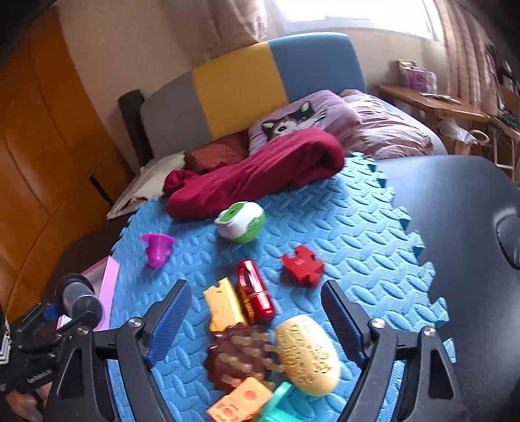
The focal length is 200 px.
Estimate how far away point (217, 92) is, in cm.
73.5
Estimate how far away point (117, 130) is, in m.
1.09
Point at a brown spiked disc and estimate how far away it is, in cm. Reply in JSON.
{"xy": [239, 357], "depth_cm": 12.2}
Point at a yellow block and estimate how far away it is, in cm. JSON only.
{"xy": [223, 305], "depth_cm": 18.0}
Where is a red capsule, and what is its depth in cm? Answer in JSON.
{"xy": [255, 295], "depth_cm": 18.0}
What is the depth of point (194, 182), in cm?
35.8
